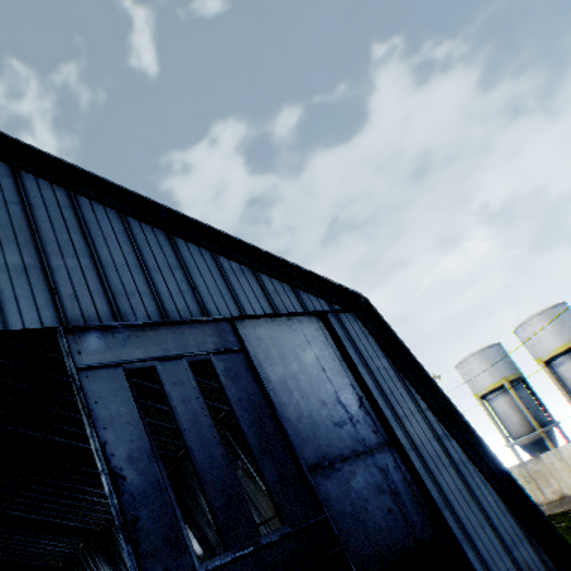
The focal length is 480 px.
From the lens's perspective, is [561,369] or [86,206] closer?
[86,206]

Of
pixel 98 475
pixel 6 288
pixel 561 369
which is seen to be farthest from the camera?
pixel 561 369

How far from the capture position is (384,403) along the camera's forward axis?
14489mm

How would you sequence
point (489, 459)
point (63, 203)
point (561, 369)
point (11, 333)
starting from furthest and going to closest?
point (561, 369), point (489, 459), point (63, 203), point (11, 333)

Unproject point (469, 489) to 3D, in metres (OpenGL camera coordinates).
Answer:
(5.30, -5.99, -14.23)

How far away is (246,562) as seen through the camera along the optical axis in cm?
855

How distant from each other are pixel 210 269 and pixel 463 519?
32.4ft

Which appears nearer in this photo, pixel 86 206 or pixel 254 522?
pixel 254 522

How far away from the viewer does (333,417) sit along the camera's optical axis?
1281 cm

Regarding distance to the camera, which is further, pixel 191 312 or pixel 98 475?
pixel 98 475

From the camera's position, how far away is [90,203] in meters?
12.7

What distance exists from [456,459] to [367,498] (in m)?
4.39

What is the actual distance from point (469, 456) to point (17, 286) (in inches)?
538

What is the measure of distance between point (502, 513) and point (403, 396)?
432 centimetres

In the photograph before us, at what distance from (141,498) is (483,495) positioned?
1074cm

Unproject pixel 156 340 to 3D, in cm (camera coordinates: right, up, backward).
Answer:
(-302, -129, -1076)

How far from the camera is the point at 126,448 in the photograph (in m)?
8.60

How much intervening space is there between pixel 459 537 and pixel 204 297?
30.4ft

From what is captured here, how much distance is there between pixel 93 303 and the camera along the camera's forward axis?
34.8 feet

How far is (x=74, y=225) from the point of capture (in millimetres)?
11810

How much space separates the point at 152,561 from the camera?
24.7ft

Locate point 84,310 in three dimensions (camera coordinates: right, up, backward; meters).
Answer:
(-4.55, -0.56, -10.31)

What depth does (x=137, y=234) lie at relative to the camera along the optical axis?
12961 mm
